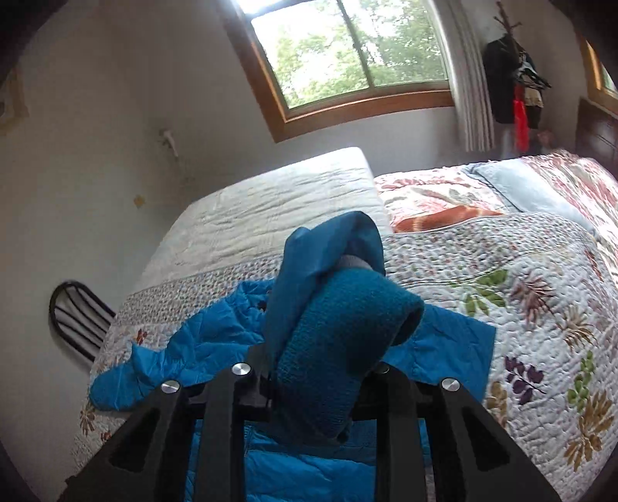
**Depth comparison between the spot at [291, 373] and the spot at [508, 228]: which is farther?**
spot at [508, 228]

**I need to know which of the spot at [338, 100] and the spot at [212, 170] is farther from the camera.**
spot at [212, 170]

**What is the direct line distance between the spot at [206, 364] and the spot at [508, 228], in centimetres?**
65

